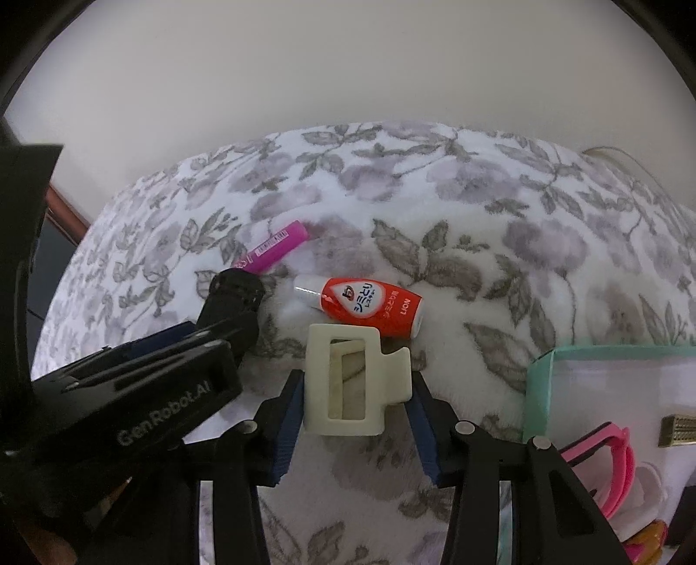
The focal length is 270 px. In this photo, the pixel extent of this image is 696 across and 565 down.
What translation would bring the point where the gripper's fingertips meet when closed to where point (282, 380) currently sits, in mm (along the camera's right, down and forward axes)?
(-41, 6, 15)

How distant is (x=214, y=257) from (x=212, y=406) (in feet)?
0.555

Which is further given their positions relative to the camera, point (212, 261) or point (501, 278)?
point (212, 261)

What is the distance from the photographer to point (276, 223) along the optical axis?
0.194m

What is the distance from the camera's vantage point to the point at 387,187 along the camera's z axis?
0.633 ft

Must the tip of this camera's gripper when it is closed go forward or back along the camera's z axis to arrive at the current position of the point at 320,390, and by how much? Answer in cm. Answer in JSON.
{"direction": "back", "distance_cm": 2.2}

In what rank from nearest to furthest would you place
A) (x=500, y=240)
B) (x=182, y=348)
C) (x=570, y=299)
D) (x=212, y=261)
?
(x=182, y=348) < (x=570, y=299) < (x=500, y=240) < (x=212, y=261)

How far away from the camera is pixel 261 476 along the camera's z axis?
2.36 inches

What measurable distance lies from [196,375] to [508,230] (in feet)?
0.617

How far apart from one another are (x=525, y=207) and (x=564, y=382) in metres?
0.127

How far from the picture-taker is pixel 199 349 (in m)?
0.078

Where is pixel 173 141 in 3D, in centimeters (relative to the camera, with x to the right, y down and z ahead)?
(-32.7, -30.2, 33.7)

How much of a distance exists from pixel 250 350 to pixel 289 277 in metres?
0.054

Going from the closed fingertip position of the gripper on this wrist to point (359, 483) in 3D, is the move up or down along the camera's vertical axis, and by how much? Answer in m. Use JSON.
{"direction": "down", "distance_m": 0.051}

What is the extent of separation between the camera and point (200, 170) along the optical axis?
11.83 inches

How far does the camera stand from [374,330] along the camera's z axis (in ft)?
0.407

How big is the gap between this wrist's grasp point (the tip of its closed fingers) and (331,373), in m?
0.017

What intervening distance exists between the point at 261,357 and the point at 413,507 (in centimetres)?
12.0

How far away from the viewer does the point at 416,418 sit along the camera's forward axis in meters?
0.091

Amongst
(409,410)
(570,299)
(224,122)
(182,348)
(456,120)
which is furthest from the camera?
(224,122)

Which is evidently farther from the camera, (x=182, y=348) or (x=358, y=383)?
(x=358, y=383)

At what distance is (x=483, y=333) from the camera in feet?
0.431

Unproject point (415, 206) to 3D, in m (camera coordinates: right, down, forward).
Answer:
(0.044, -0.071, 0.178)

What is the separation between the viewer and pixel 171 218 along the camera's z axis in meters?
0.259

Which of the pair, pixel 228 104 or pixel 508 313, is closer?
pixel 508 313

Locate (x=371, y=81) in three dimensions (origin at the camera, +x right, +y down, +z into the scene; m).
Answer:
(0.021, -0.252, 0.222)

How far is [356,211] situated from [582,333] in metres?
0.175
